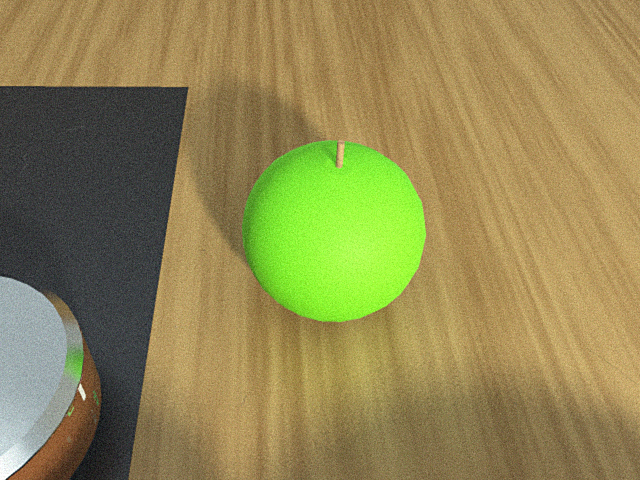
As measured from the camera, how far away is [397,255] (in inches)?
8.25

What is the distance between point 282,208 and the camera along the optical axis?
20.7cm

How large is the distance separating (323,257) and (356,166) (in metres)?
0.035

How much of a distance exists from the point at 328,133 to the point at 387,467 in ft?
0.599

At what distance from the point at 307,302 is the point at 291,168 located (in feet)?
0.154

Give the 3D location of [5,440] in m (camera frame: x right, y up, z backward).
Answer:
(-0.086, -0.055, -0.169)

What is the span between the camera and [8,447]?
168mm

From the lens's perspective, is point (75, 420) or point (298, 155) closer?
point (75, 420)

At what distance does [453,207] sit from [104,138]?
18.0 cm

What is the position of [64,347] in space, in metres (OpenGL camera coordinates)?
(-0.079, -0.033, -0.191)

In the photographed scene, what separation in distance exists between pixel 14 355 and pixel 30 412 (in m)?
0.022

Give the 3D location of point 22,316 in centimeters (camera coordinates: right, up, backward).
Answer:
(-9.5, -2.5, -19.8)

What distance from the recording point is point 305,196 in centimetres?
20.5

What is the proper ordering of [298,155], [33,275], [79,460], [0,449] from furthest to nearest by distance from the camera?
[33,275] → [298,155] → [79,460] → [0,449]

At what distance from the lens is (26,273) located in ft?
0.835

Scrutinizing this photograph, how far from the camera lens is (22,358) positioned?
0.614 ft

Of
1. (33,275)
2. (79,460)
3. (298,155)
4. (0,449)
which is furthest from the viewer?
(33,275)

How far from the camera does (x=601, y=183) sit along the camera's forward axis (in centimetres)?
31.1

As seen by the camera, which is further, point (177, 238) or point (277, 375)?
point (177, 238)

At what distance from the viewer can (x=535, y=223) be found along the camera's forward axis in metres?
0.289

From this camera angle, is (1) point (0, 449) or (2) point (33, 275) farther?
(2) point (33, 275)

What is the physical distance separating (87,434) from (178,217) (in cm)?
11.1

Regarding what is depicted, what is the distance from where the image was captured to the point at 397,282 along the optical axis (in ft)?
0.709
